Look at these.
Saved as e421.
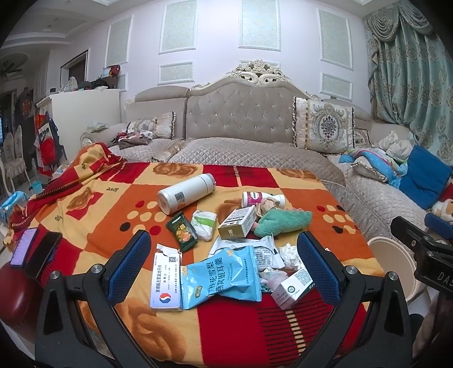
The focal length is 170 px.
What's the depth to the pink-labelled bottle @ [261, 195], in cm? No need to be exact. I'd say 43 cm.
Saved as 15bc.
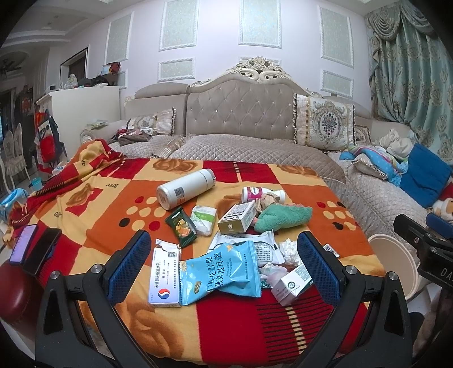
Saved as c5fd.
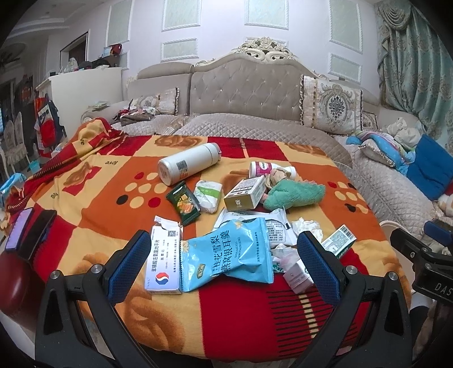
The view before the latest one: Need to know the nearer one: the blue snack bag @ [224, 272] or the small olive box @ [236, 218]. The blue snack bag is closer to the camera.
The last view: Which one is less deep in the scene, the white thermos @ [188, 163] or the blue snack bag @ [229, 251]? Pretty sure it's the blue snack bag.
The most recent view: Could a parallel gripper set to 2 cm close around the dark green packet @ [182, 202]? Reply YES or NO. NO.
